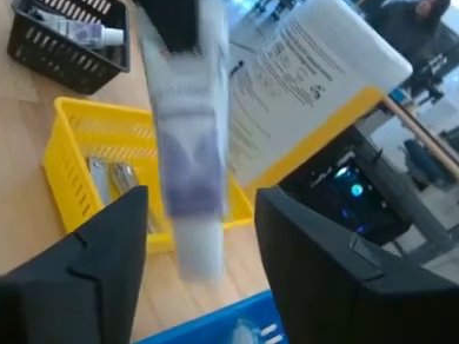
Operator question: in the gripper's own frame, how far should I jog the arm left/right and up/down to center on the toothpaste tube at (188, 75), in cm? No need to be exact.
1 cm left and 3 cm up

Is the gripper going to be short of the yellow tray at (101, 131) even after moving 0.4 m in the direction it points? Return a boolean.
false

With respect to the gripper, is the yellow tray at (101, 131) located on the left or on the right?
left

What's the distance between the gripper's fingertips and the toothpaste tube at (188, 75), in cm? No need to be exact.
5 cm

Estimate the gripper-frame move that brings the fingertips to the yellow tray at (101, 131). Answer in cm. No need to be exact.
7 cm left, 5 cm down and 19 cm forward

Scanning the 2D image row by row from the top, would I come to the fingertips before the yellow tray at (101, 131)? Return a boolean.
false

